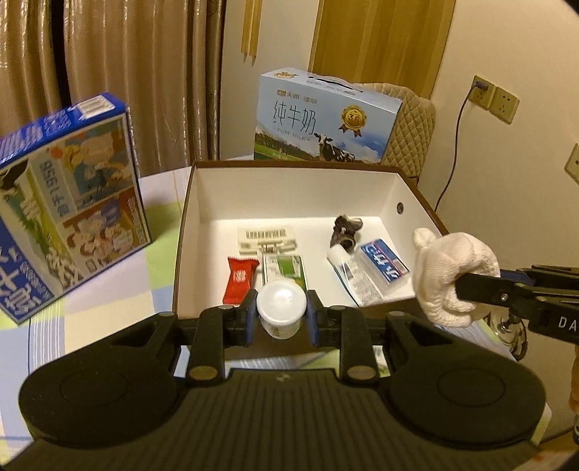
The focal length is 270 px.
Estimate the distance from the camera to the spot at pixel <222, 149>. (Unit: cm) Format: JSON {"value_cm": 140.9}
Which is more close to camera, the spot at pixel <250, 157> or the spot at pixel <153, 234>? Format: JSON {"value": "spot at pixel <153, 234>"}
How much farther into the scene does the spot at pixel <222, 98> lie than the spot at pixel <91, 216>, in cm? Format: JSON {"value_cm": 92.2}
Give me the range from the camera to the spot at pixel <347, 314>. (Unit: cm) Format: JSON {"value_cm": 9.9}
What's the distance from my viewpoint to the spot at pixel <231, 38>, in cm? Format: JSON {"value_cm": 91.7}
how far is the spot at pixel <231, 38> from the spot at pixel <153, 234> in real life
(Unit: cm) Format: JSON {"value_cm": 96.0}
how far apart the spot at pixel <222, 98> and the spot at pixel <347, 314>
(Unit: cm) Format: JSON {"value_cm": 133.5}
